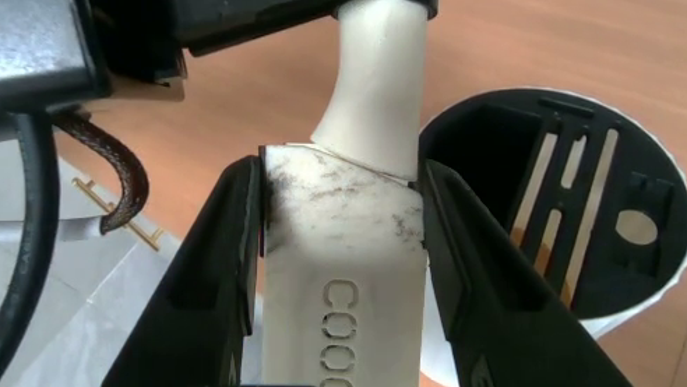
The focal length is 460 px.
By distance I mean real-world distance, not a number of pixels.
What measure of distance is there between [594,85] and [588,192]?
0.397 meters

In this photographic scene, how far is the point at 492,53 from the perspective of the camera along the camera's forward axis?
0.631m

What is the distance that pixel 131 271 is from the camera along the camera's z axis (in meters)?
1.497

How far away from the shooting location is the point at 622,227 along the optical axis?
0.803 feet

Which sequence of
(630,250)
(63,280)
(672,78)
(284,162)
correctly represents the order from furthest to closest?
(63,280)
(672,78)
(630,250)
(284,162)

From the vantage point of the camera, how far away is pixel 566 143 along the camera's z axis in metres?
0.267

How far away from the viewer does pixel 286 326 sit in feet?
0.396

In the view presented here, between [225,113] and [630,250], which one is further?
[225,113]

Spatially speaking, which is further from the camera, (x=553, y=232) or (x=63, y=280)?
(x=63, y=280)

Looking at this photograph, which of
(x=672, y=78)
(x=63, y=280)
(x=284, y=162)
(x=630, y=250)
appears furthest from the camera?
(x=63, y=280)

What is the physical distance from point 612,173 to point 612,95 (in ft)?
1.227

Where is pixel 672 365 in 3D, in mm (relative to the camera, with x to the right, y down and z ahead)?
(275, 144, 407)

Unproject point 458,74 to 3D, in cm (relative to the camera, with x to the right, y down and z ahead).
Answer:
(15.1, -15.7, 61.3)

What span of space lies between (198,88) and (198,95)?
14 mm

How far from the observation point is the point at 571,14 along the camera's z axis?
660 millimetres

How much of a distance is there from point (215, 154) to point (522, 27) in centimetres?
46.0

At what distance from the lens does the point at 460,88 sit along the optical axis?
597 millimetres

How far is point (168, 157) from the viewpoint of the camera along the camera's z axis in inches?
22.92

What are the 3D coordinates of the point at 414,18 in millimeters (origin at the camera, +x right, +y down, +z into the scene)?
(17, -44, 115)

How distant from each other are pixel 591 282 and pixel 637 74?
46.9cm

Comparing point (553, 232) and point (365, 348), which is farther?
point (553, 232)

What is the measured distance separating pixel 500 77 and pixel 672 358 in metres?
0.357

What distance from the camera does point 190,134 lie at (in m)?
0.600
